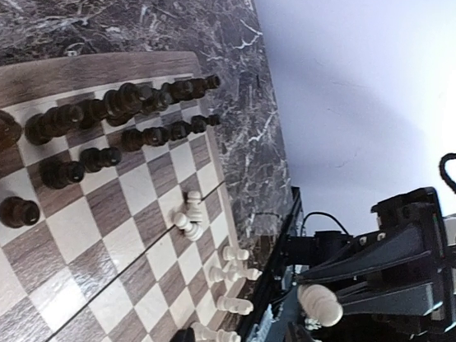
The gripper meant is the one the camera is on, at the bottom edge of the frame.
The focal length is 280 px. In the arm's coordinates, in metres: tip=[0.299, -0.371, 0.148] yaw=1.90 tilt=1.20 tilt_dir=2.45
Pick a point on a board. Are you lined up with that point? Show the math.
Board: pixel (90, 288)
Spot straight below the gripper: (72, 293)
Offset right in the picture ≈ 0.014 m
Offset up in the picture ≈ 0.001 m
Picture right, in the arm's axes = (cos(yaw), sin(yaw)) = (cos(1.90), sin(1.90)) = (-0.323, 0.946)
Picture up, in the arm's axes = (-sin(yaw), cos(yaw)) = (-0.946, -0.323)
Move = offset right × picture right + offset up × picture up = 0.014 × (-0.323, 0.946) + 0.001 × (-0.946, -0.323) = (-0.005, 0.013) m
Goal = tip + move = (0.299, -0.371) + (-0.005, 0.013) = (0.294, -0.358) m
Distance to move = √((-0.005)² + 0.013²) = 0.014 m
Lined up (within 0.02 m)? 0.014 < 0.02, so yes
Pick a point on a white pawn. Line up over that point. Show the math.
White pawn: pixel (236, 306)
Spot straight below the gripper: (72, 293)
Offset right in the picture ≈ 0.178 m
Offset up in the picture ≈ -0.050 m
Picture right, in the arm's axes = (cos(yaw), sin(yaw)) = (cos(1.90), sin(1.90)) = (-0.323, 0.946)
Picture up, in the arm's axes = (-sin(yaw), cos(yaw)) = (-0.946, -0.323)
Move = offset right × picture right + offset up × picture up = 0.178 × (-0.323, 0.946) + (-0.050) × (-0.946, -0.323) = (-0.010, 0.185) m
Goal = tip + move = (0.299, -0.371) + (-0.010, 0.185) = (0.289, -0.186) m
Distance to move = √((-0.010)² + 0.185²) = 0.185 m
Lined up to begin with (within 0.02 m)? 0.185 ≥ 0.02, so no
